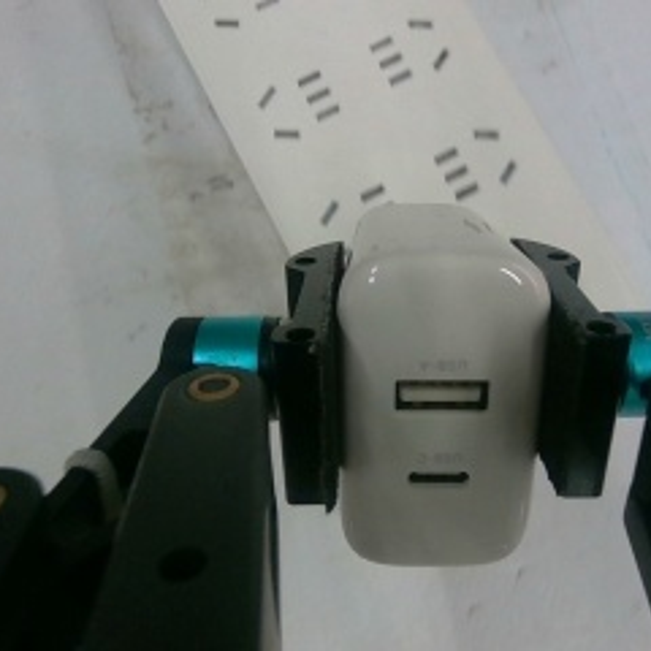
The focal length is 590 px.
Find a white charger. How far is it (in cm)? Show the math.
Location: (446, 299)
Edge pixels: (342, 381), (540, 390)
Size in pixels = sqrt((540 - 342)**2 + (390 - 381)**2) = 198 px
Real size ~ 3.1 cm
Depth = focal length * real size / size in pixels = 590 * 3.1 / 198 = 9.2 cm
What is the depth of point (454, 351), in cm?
9.0
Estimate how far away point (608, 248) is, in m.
0.175
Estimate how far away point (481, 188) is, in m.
0.177
